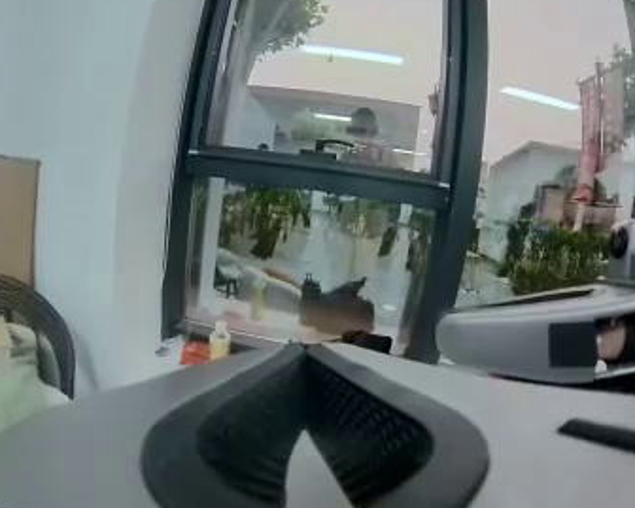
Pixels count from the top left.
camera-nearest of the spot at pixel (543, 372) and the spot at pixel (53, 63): spot at pixel (543, 372)
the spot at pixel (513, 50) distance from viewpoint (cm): 74
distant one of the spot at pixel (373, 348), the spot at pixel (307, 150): spot at pixel (307, 150)
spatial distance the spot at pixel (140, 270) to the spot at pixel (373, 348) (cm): 70
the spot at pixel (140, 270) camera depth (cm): 77
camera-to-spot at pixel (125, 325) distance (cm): 73
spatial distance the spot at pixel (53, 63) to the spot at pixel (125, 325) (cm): 83
